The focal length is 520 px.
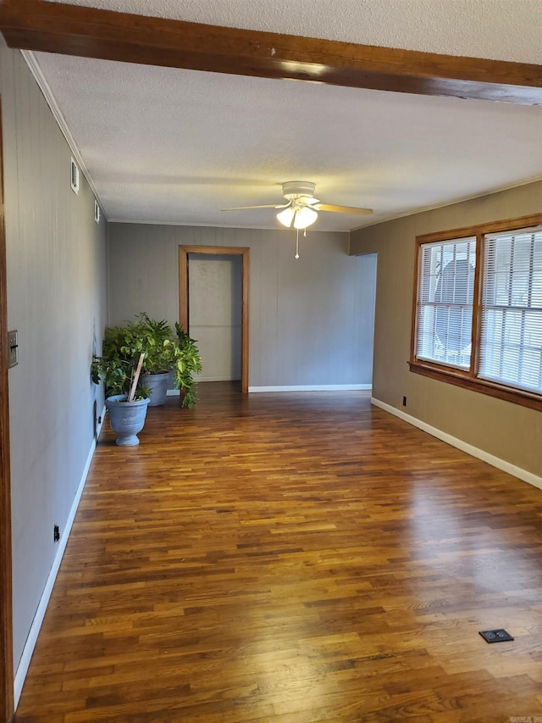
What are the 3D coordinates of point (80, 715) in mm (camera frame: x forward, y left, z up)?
(1787, 651, -1206)

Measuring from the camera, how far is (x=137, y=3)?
162 centimetres

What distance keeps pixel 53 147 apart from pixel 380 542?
2828 millimetres

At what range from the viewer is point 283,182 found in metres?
4.26

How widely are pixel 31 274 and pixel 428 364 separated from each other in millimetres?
4370

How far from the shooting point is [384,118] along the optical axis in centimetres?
266

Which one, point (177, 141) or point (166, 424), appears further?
point (166, 424)

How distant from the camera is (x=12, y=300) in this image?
184 cm

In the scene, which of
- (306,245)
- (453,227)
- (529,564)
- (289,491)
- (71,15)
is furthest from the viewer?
(306,245)

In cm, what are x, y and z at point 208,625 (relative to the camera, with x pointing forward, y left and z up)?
(230, 27, -116)

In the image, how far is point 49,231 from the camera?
258cm

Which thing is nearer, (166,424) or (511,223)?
(511,223)

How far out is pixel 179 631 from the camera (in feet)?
7.39

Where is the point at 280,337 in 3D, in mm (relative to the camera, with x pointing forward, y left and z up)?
(7562, -140, 342)

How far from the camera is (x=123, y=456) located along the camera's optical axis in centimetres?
463

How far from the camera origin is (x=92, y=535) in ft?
10.2

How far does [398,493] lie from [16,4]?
3.51 meters

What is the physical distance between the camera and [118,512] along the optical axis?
11.3ft

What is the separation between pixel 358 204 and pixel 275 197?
93 centimetres

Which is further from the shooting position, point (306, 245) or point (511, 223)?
point (306, 245)

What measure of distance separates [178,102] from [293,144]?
893mm

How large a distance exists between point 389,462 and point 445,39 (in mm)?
3454

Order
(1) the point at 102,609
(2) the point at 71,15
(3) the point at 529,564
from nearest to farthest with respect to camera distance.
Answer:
1. (2) the point at 71,15
2. (1) the point at 102,609
3. (3) the point at 529,564
